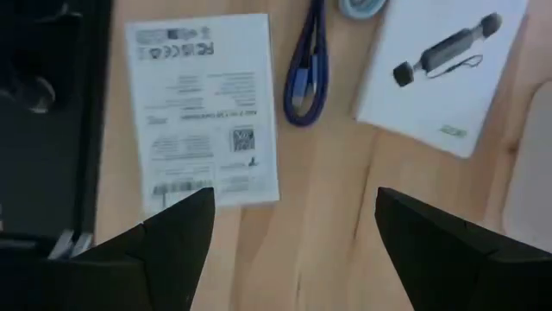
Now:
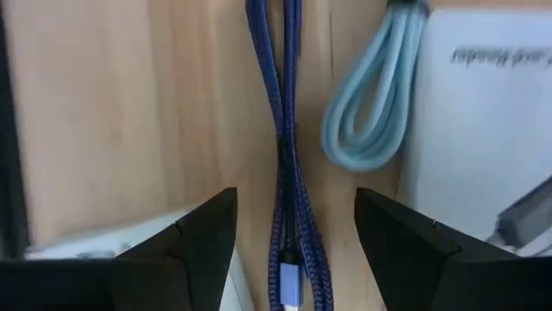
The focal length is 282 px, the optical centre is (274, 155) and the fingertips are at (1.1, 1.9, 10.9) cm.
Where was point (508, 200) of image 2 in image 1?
[428, 45]
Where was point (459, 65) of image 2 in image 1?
out of view
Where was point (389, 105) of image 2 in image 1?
out of view
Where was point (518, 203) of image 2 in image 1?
[434, 47]
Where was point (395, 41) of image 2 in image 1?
out of view
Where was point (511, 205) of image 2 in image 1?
[430, 47]
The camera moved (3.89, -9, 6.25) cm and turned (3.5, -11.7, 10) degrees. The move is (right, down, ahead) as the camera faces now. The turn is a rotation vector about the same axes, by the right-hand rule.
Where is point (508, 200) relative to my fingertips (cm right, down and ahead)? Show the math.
Match in image 1: (428, 45)
Lens distortion: small
Without the rotation = (428, 45) rotated by (-3.5, 11.7, -10) degrees = (483, 18)
Parallax in y = 18 - 200 = -182 px
Pixels from centre = 18 - 155 = -137 px
Depth = (focal length * move down - pixels from centre * move ahead) / parallax = (282 * (-9) - (-137) * 6.25) / (-182) = (-2538 - (-856.25)) / (-182) = -1681.75 / (-182) = 9.2 cm
Right of the camera = (x - centre x) * depth / focal length = (508 - 274) * 9.2 / 282 = 7.6 cm
Down from the camera = (y - centre y) * depth / focal length = (200 - 155) * 9.2 / 282 = 1.5 cm
Offset = (right, down, depth) - fingertips = (7.6, 1.5, 9.2) - (1.1, 1.9, 10.9) = (6.5, -0.4, -1.7) cm
Between the fingers? no
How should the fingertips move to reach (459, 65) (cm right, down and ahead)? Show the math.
Match in image 1: out of view, so can't triangulate
Depth ≈ 8.9 cm
Right of the camera = (x - centre x) * depth / focal length = (459 - 274) * 8.9 / 282 = 5.8 cm
Down from the camera = (y - centre y) * depth / focal length = (65 - 155) * 8.9 / 282 = -2.8 cm
Offset = (right, down, depth) - fingertips = (5.8, -2.8, 8.9) - (1.1, 1.9, 10.9) = (4.7, -4.7, -2.0) cm
Between the fingers? no
